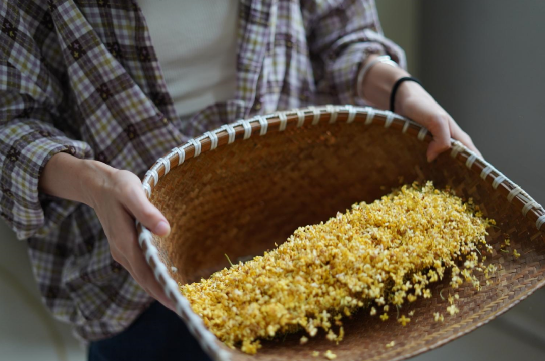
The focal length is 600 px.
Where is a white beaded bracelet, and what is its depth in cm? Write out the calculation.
Location: (368, 67)
Endpoints: (357, 87), (388, 55)
Apparent size = √((388 − 357)² + (87 − 55)²) = 45 px
Actual size ≈ 5.5 cm
Depth = focal length × actual size ÷ apparent size = 600 × 5.5 ÷ 45 = 73.3 cm
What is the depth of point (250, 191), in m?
0.688
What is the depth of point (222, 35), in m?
0.701
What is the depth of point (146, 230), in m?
0.501
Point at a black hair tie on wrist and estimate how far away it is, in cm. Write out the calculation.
Location: (397, 86)
Endpoints: (389, 110), (410, 76)
Apparent size = √((410 − 389)² + (110 − 76)²) = 40 px
Actual size ≈ 4.6 cm
Depth = focal length × actual size ÷ apparent size = 600 × 4.6 ÷ 40 = 69.0 cm
